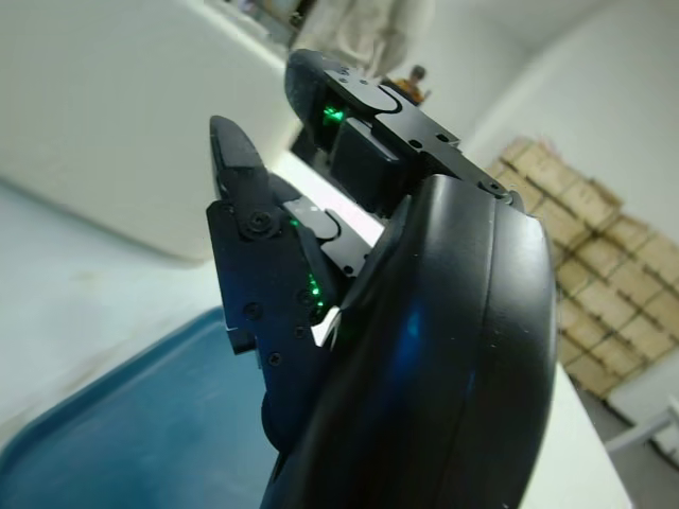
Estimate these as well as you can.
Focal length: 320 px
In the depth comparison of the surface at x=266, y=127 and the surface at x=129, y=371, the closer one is the surface at x=129, y=371.
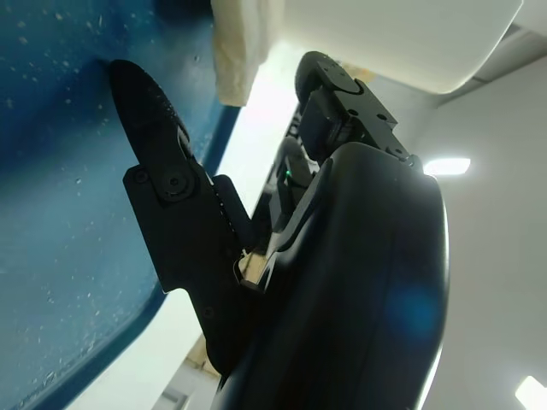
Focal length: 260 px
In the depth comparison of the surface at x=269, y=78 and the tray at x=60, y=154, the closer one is the tray at x=60, y=154.
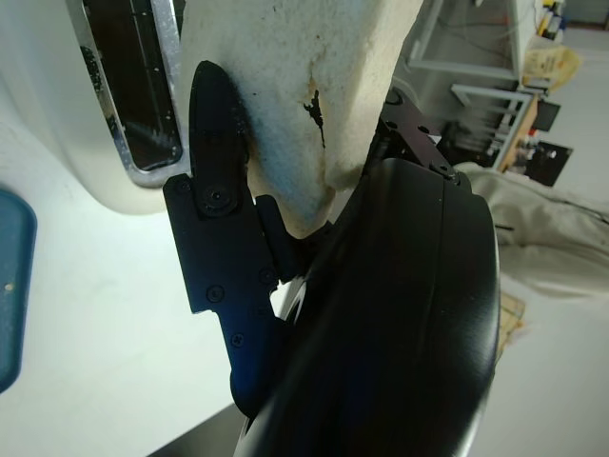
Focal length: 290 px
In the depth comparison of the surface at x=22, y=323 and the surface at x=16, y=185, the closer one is the surface at x=16, y=185.
